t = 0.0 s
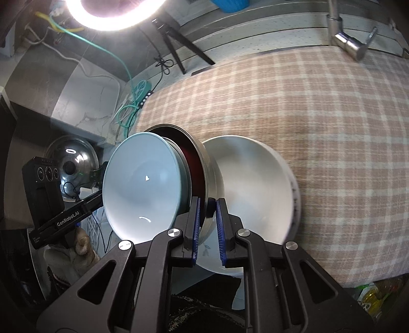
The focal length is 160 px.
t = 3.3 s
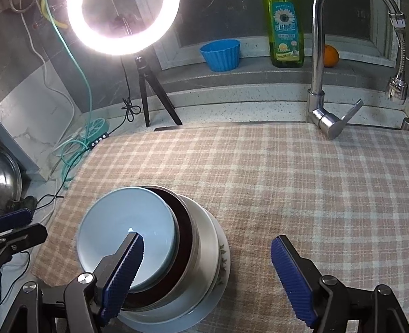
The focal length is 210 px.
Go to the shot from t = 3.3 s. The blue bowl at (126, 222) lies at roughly 206 millimetres from the camera.
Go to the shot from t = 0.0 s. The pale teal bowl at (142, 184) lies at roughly 158 millimetres from the camera.
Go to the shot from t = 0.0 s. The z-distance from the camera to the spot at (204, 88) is 331 millimetres.
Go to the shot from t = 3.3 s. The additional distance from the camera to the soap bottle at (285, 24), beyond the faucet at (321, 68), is 79 millimetres.
